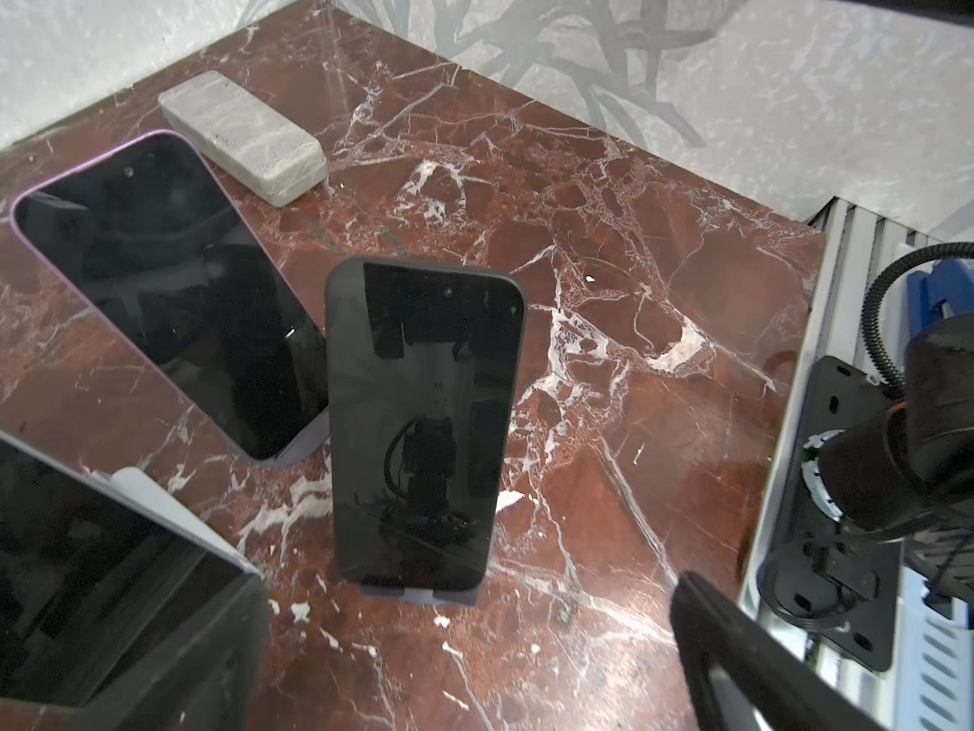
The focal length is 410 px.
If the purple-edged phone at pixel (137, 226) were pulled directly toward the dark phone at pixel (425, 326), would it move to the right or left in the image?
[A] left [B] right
B
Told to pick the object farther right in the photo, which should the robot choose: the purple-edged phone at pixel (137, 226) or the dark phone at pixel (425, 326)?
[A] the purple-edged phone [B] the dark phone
B
